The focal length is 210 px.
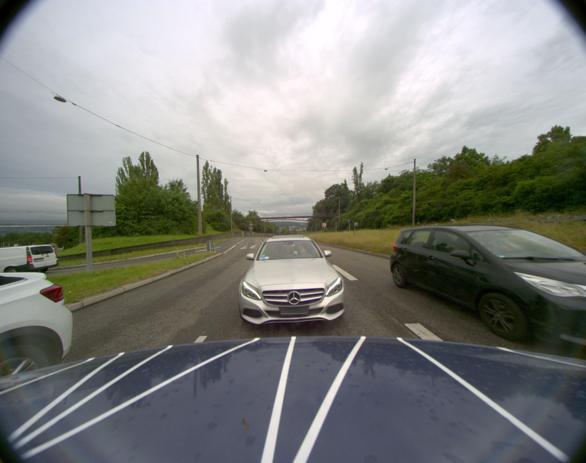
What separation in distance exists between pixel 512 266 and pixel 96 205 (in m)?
14.3

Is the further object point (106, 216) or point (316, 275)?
point (106, 216)

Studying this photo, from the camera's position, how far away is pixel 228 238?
4307 cm

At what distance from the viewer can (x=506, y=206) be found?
22.1m

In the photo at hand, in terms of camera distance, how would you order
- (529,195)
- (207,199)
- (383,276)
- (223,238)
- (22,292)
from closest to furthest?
1. (22,292)
2. (383,276)
3. (529,195)
4. (223,238)
5. (207,199)

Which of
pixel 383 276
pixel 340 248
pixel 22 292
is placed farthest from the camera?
pixel 340 248

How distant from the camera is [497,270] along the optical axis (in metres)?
3.13

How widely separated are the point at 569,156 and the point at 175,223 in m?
45.6

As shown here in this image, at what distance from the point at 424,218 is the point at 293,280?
36.0m

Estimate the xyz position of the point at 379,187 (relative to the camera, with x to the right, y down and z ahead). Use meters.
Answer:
(31.80, -17.18, 76.58)

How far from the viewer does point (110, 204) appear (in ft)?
32.0

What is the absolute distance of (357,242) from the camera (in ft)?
49.7

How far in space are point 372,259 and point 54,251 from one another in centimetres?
2050

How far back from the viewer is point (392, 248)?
5.63 m

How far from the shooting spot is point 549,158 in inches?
835

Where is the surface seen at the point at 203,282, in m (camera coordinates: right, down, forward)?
(-3.20, 1.70, 7.25)

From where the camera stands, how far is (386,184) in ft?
225

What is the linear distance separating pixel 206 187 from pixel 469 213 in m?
68.4

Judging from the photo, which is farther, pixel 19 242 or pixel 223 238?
pixel 19 242

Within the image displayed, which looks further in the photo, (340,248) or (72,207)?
(340,248)

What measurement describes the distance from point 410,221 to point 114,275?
3918 centimetres

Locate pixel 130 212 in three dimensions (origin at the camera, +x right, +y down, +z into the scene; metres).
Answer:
(-21.31, -2.80, 26.71)

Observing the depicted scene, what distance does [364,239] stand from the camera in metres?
16.1
